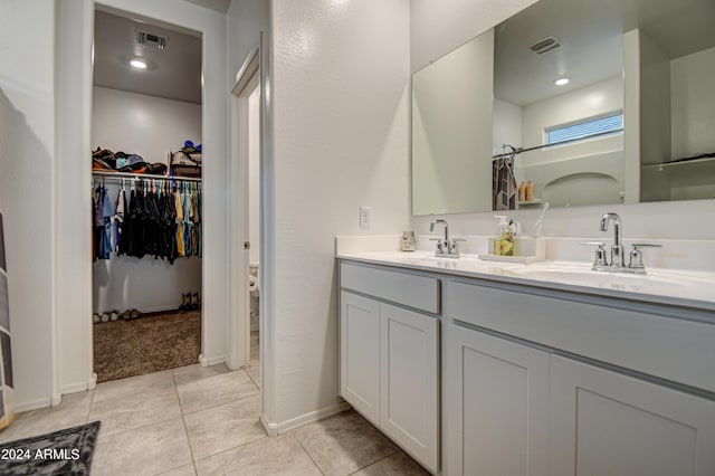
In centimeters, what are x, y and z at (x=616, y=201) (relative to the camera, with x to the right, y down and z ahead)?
(98, -14, 122)

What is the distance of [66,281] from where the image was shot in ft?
6.69

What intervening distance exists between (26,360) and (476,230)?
2.65 meters

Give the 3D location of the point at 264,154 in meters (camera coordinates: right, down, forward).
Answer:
(-0.48, -0.43, 1.66)

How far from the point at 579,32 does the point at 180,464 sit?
2486mm

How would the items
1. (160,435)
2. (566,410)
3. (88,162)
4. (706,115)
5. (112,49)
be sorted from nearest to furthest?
(566,410) → (706,115) → (160,435) → (88,162) → (112,49)

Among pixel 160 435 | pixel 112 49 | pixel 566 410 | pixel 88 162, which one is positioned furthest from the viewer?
pixel 112 49

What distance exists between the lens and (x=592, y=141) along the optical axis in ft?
4.25

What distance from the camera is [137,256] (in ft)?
11.9

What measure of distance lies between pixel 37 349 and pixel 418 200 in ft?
7.93

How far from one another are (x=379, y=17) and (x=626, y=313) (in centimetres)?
199

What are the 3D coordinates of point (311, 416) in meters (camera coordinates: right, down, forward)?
(-0.24, 0.94, 1.69)

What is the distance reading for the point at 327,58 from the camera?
173 cm

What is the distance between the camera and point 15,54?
5.91ft

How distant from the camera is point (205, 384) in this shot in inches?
84.1

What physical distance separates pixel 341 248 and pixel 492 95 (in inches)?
44.5

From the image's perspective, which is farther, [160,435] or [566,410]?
[160,435]

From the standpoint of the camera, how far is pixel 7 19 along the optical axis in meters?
1.78

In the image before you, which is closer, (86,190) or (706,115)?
(706,115)

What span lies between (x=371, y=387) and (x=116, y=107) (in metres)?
4.44

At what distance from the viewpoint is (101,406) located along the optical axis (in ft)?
6.09

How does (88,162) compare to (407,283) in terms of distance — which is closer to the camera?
(407,283)

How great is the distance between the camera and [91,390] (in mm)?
2051
